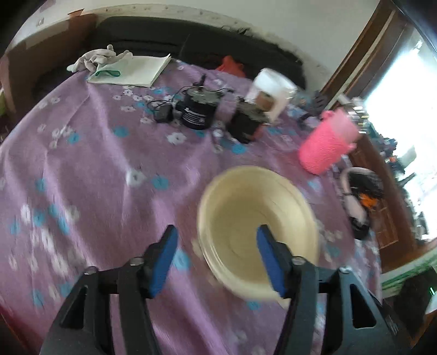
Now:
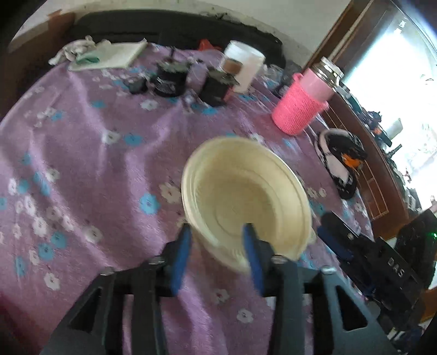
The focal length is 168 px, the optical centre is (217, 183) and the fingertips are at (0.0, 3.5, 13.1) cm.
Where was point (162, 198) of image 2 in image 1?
[194, 254]
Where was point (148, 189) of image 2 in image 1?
[180, 244]
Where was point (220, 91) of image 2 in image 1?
[250, 128]
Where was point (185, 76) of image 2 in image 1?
[215, 108]
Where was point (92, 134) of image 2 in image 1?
[114, 169]
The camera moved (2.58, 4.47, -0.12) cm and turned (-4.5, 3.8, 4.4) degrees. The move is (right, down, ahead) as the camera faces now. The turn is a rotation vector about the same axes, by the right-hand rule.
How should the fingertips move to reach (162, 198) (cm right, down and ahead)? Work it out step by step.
Match in image 1: (194, 254)
Lens distortion: too large to triangulate
Estimated depth ≈ 16.2 cm
Right of the camera ≈ -5.5 cm
Down from the camera ≈ 1.4 cm
Offset = (right, down, depth) - fingertips = (-5.5, 1.4, 16.2) - (0.0, 3.5, 13.1) = (-5.5, -2.1, 3.1) cm
Between the fingers? no
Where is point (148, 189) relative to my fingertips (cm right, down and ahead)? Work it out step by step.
Match in image 1: (180, 244)
Lens distortion: too large to triangulate
Estimated depth ≈ 16.1 cm
Right of the camera ≈ -7.0 cm
Down from the camera ≈ 0.6 cm
Offset = (right, down, depth) - fingertips = (-7.0, 0.6, 16.1) - (0.0, 3.5, 13.1) = (-7.0, -2.9, 3.0) cm
Between the fingers? no
